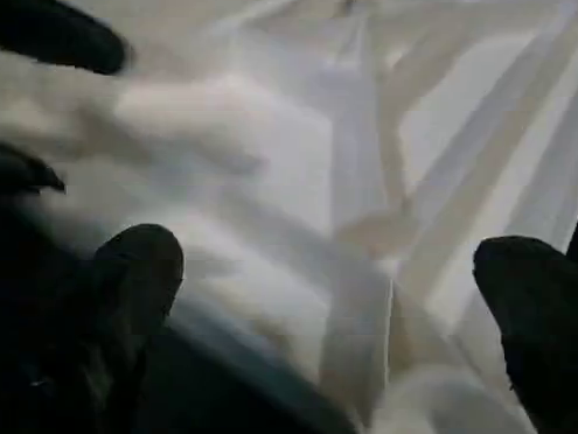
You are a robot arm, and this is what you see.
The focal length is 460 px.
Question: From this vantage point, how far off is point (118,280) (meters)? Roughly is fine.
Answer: 0.08 meters

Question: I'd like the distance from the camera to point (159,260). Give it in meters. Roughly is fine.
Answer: 0.09 meters

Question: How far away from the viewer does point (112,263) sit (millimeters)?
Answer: 80 millimeters

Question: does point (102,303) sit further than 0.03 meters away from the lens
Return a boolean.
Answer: true

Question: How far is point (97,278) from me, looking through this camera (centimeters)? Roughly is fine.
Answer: 8 centimeters

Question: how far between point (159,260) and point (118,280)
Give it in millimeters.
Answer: 15 millimeters

